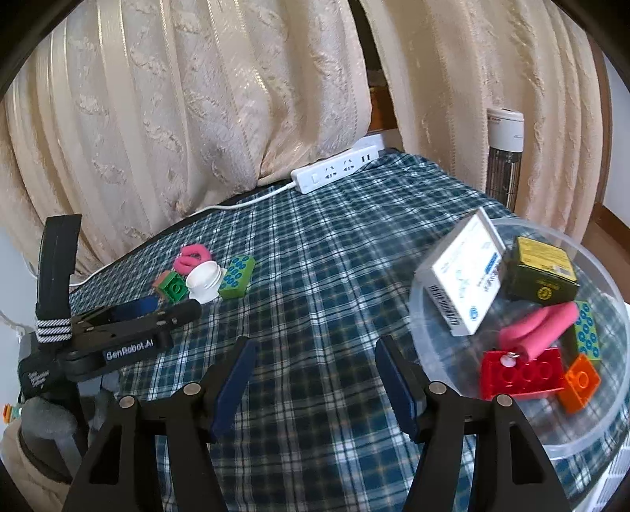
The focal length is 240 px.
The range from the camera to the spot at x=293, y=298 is 24 centimeters.
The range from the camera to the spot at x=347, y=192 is 39 centimeters.
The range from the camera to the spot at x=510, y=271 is 16 centimeters.
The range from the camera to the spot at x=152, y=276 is 38 centimeters.
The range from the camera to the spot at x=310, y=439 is 14 centimeters.
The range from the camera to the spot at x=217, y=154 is 39 centimeters.
